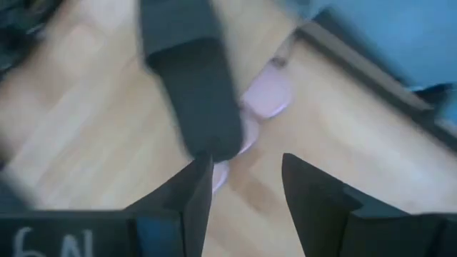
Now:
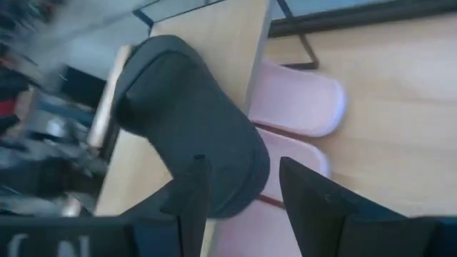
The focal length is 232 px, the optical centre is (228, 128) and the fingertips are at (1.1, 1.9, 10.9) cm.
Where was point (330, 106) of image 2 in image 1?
[279, 103]
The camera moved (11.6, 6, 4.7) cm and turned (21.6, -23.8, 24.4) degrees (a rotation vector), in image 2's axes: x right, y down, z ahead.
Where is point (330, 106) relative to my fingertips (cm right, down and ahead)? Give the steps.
Same point in image 1: (279, 103)
Lens distortion: small
Without the rotation = (279, 103) rotated by (-21.6, 23.8, -24.4) degrees = (398, 147)
Parallax in x = 398 − 330 = 68 px
Pixels from centre = 398 − 228 = 170 px
Depth = (focal length × move right − pixels from centre × move ahead) / parallax = (232 × 11.6 − 170 × 4.7) / 68 = (2691.2 − 799) / 68 = 1892.2 / 68 = 27.8 cm
Right of the camera ≈ 12.4 cm
Down from the camera ≈ -2.7 cm
Offset = (right, down, depth) − fingertips = (12.4, -2.7, 27.8) − (1.1, 1.9, 10.9) = (11.3, -4.6, 16.9) cm
Between the fingers? no
